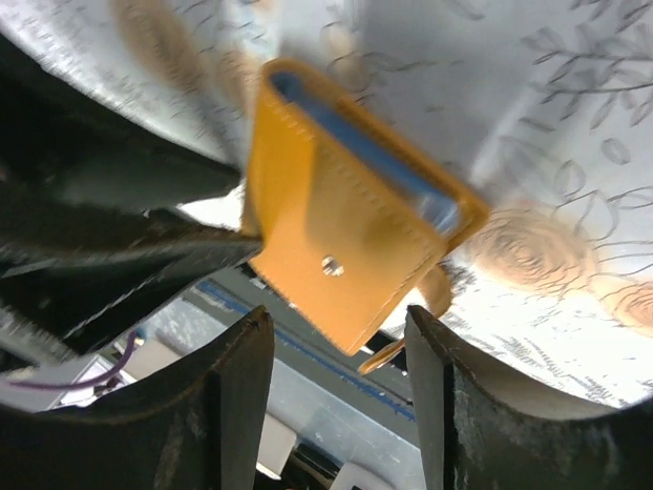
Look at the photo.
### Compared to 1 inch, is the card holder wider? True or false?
true

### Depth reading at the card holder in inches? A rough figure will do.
I'd estimate 5 inches.

